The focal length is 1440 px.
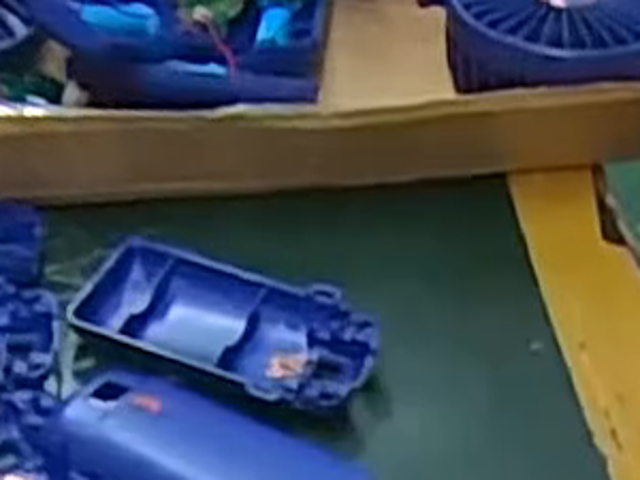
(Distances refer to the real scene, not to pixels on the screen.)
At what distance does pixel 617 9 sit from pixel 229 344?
224 millimetres

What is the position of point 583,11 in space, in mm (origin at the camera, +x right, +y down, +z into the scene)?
(103, -90, 569)

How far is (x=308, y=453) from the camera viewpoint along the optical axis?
0.42 meters

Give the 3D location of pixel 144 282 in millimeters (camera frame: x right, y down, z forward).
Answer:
(-59, 14, 483)

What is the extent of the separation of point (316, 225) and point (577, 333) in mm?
104

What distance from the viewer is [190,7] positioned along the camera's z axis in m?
0.61

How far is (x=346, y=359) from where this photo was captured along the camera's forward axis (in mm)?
457

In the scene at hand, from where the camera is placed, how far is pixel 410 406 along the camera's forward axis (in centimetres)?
45.7

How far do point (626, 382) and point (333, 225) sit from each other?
0.414 ft

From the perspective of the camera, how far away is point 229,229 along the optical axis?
0.52m

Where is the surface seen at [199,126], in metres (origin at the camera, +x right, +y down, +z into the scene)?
(-0.042, -0.039, 0.497)

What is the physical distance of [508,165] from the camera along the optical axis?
0.55 m

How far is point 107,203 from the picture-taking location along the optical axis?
0.53 m

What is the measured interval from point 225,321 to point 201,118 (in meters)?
0.07

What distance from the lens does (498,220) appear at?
1.787 feet

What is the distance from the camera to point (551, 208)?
549 mm

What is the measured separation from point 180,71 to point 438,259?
0.13 metres
